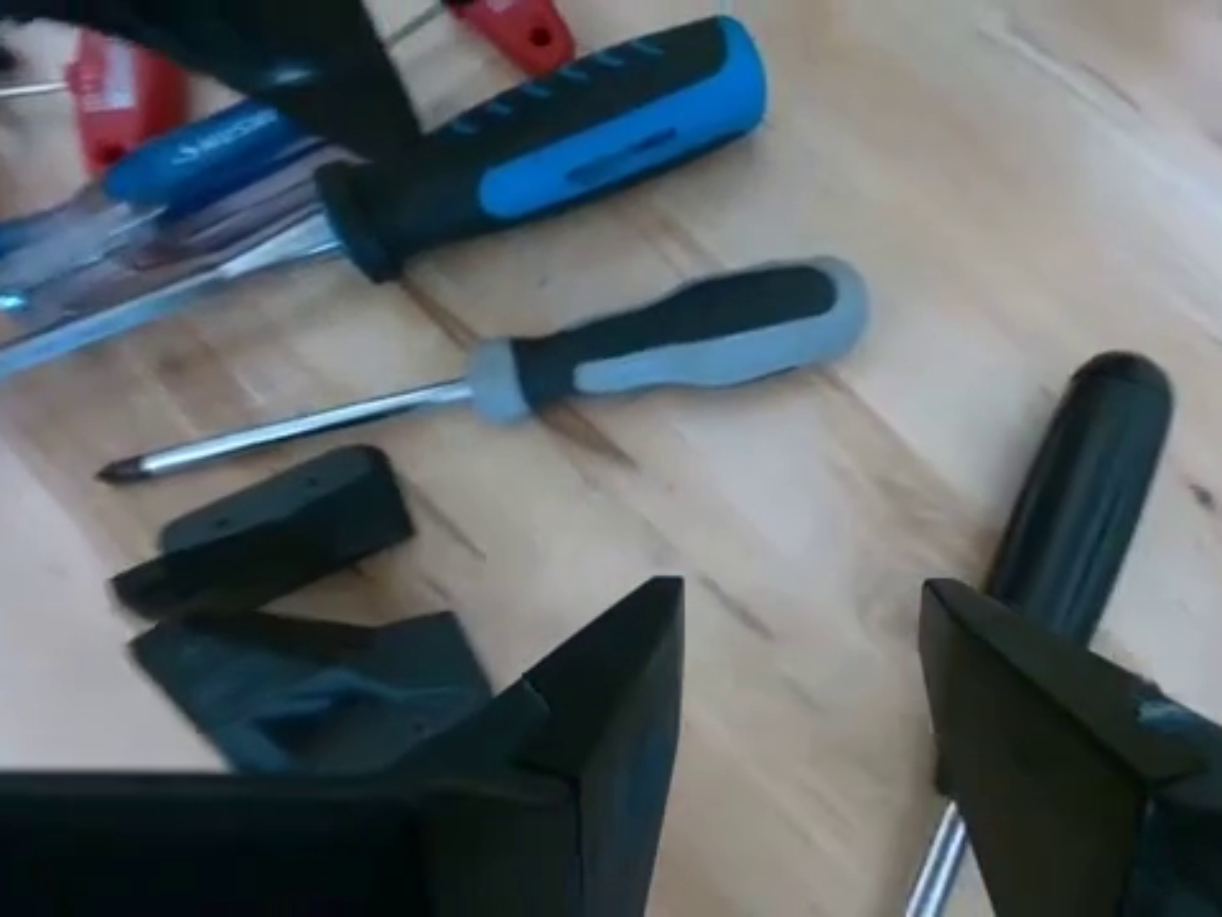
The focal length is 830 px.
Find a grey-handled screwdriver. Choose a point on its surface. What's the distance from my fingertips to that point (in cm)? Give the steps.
Where the fingertips would meet: at (809, 604), depth ≈ 10.9 cm
Grey-handled screwdriver: at (650, 332), depth ≈ 20.5 cm
Forward = object depth - fingertip depth = 20.5 - 10.9 = 9.6 cm
Right of the fingertips ≈ -3.0 cm
Down from the fingertips ≈ -5.1 cm
Distance = √(forward² + right² + down²) = √(9.6² + (-3.0)² + (-5.1)²) = 11.3 cm
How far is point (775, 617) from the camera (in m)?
0.210
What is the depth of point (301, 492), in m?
0.207
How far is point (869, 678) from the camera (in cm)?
20.8
